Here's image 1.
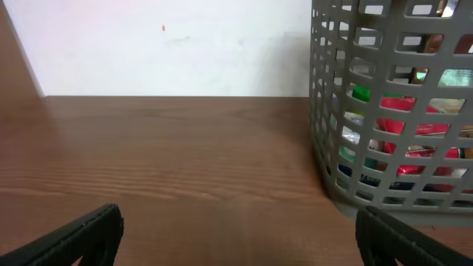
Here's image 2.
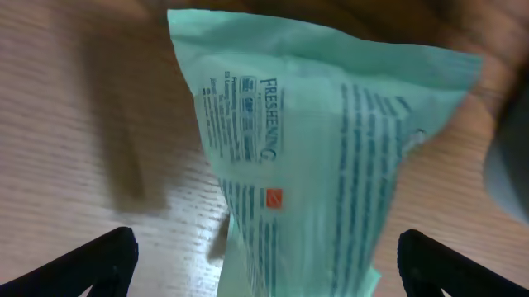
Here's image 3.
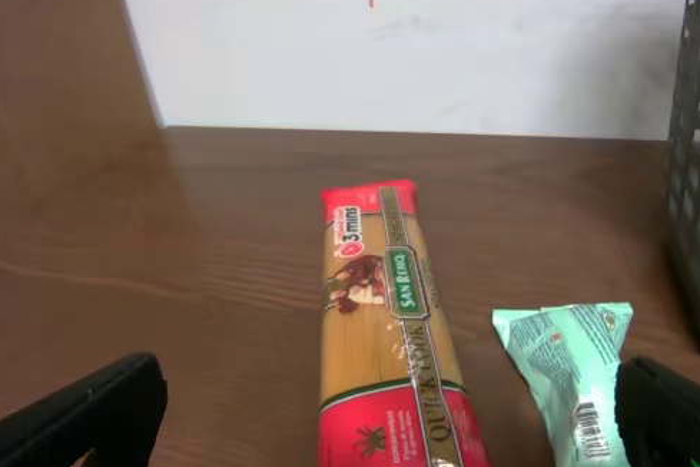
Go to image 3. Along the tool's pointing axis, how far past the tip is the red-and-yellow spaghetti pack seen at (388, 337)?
Looks like 152 mm.
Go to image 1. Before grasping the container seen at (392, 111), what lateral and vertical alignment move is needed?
Adjust 126 mm right and 3 mm up.
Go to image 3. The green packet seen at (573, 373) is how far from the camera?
Maybe 238 mm.
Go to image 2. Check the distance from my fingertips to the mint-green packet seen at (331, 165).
Around 46 mm, I'd say.
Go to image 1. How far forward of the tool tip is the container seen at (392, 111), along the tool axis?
112 mm ahead.
